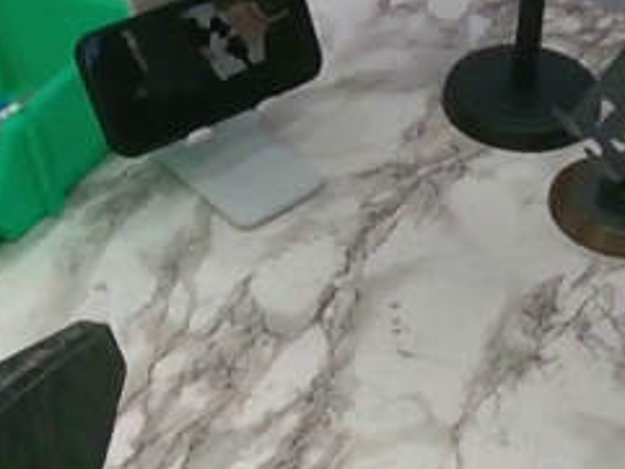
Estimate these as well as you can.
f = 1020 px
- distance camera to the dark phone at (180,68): 0.591m
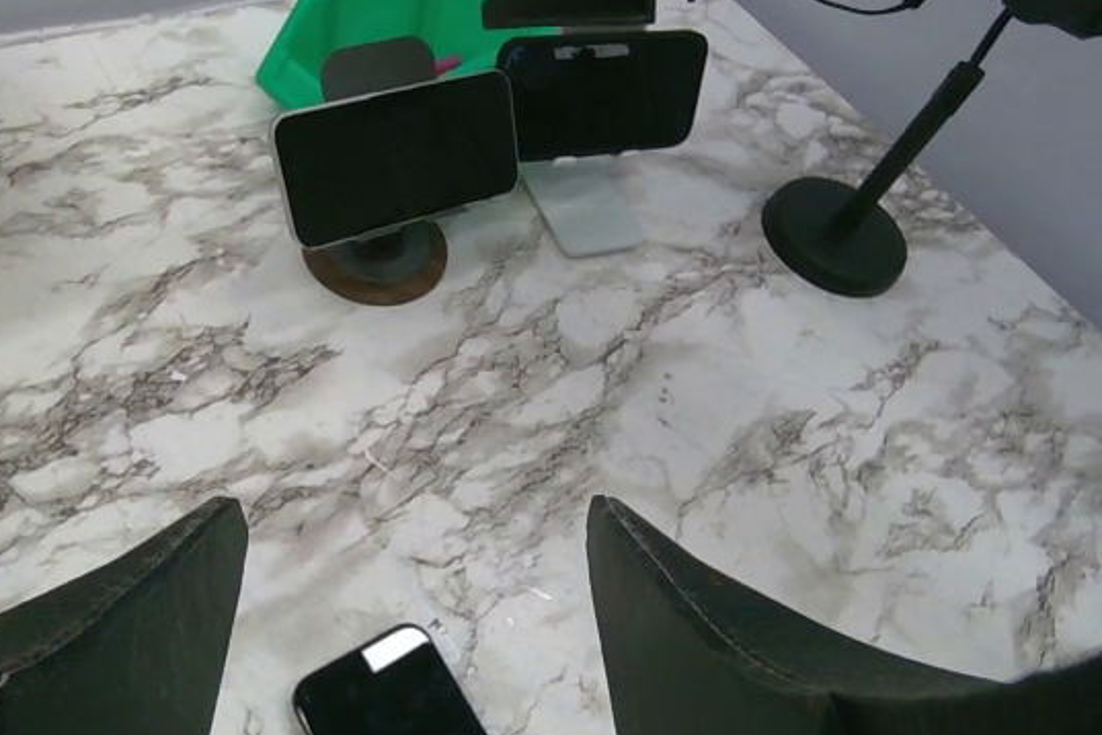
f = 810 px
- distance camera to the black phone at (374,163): 0.432m
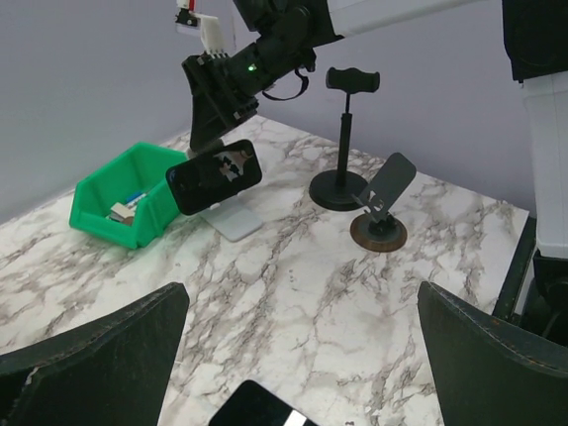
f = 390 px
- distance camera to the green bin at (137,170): 0.670m
